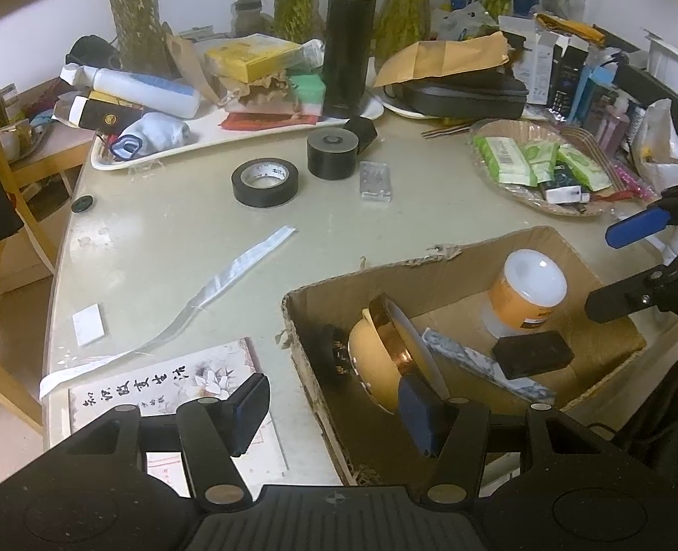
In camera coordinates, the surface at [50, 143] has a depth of 64cm.
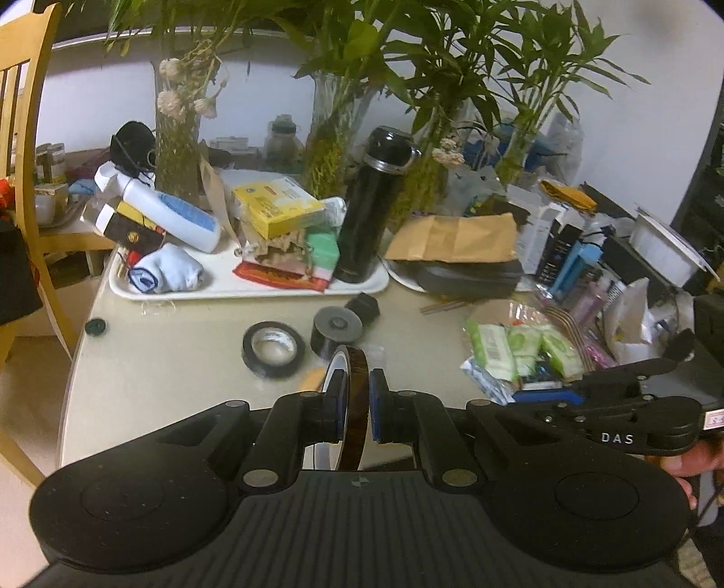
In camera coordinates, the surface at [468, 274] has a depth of 51cm.
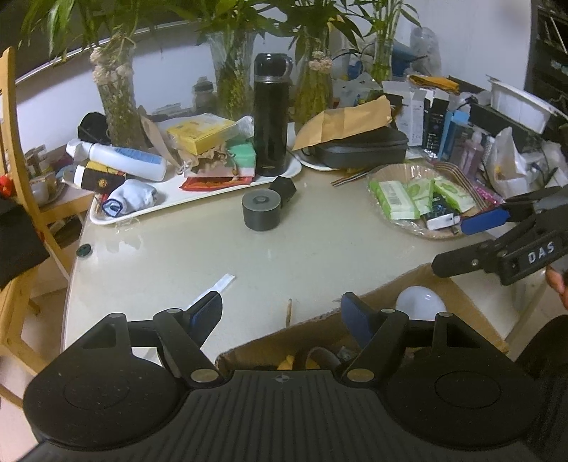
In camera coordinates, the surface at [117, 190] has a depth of 40cm.
